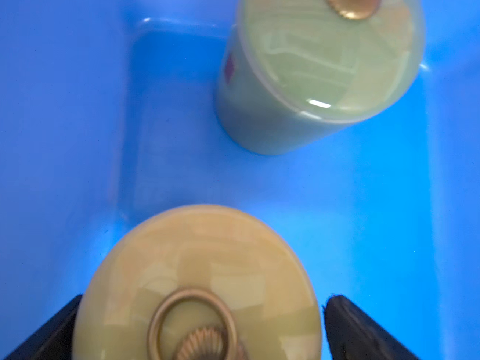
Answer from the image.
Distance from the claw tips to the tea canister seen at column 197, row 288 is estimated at 1.5 in.
